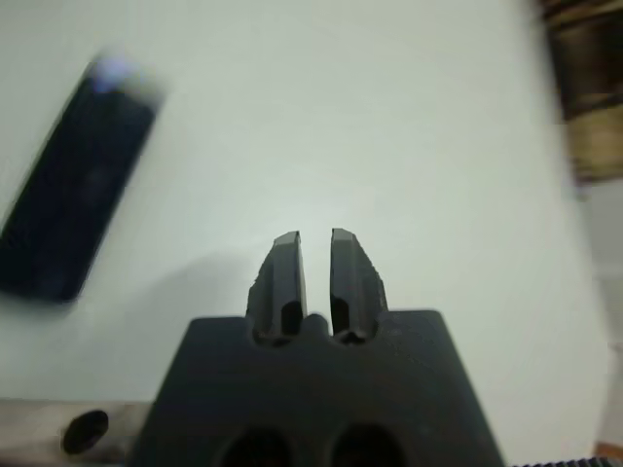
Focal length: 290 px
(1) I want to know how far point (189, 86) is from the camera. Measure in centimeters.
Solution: 13.3 cm
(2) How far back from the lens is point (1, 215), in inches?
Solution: 3.7 in
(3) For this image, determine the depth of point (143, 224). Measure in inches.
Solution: 4.7 in
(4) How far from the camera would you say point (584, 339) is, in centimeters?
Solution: 45.7 cm
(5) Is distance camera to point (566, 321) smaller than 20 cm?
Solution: No
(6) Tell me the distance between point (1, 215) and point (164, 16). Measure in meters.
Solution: 0.108 m
